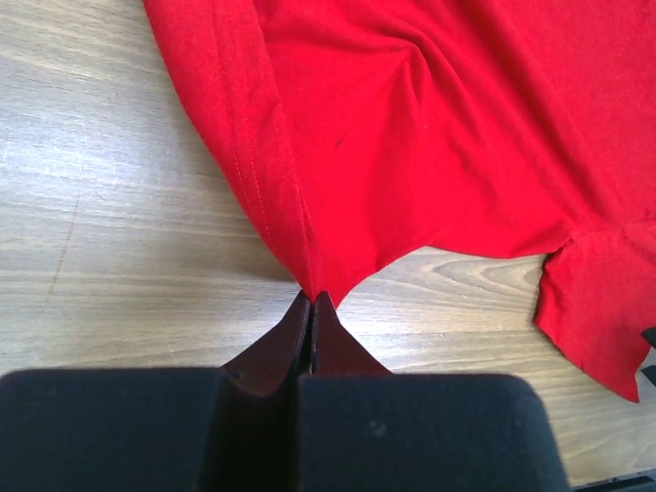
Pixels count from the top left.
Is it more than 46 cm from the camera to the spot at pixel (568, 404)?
No
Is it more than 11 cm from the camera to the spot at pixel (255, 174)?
Yes
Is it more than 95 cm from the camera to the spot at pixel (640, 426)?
No
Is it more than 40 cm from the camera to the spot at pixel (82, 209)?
No
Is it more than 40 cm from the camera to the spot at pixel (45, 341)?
No
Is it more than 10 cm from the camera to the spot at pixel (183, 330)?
Yes
